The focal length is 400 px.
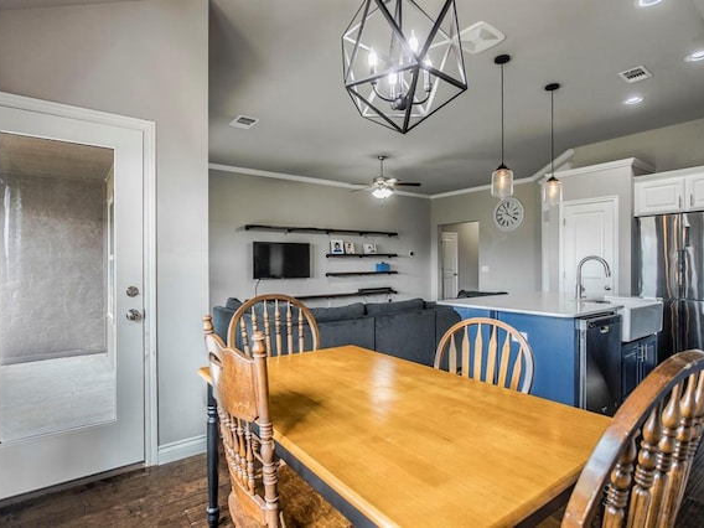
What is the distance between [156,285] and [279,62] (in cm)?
211

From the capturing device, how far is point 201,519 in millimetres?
1881

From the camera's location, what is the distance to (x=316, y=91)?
3.85 m

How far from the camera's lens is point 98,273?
7.70 feet

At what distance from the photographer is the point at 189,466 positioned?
7.84ft

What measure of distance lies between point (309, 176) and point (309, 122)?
2.71 m

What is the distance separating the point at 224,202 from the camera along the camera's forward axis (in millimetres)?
6487

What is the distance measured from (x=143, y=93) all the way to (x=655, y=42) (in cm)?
370

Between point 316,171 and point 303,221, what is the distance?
3.09ft

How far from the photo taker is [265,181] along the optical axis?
6.93 m

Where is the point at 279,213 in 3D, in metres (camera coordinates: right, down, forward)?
(-1.28, -0.89, 7.06)

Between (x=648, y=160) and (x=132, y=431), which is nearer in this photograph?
(x=132, y=431)

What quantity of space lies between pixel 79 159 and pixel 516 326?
298cm

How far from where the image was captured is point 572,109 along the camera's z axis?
169 inches

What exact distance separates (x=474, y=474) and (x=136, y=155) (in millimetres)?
2425

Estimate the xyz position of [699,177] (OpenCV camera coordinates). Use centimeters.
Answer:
(378, -94, 425)

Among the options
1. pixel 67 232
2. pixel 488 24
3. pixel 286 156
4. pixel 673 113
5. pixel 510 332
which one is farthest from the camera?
pixel 286 156

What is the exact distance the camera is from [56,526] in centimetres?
187

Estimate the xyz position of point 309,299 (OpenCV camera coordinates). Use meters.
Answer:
(-0.78, 0.65, 7.29)

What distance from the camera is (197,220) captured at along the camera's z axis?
2.58 meters

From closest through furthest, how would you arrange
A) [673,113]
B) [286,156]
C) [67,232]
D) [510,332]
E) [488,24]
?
[510,332]
[67,232]
[488,24]
[673,113]
[286,156]

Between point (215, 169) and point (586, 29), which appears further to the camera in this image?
point (215, 169)

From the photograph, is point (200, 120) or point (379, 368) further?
point (200, 120)
